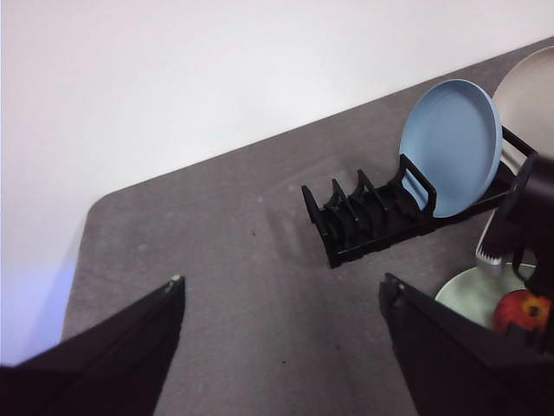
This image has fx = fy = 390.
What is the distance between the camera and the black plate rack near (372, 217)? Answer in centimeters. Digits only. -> 62.1
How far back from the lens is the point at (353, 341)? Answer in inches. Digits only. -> 20.2
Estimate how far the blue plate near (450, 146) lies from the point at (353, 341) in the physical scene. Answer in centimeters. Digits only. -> 32.1
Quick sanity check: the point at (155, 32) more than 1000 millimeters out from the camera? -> No.
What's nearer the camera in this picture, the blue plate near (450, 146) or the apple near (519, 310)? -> apple
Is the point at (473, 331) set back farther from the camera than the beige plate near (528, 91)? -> No.
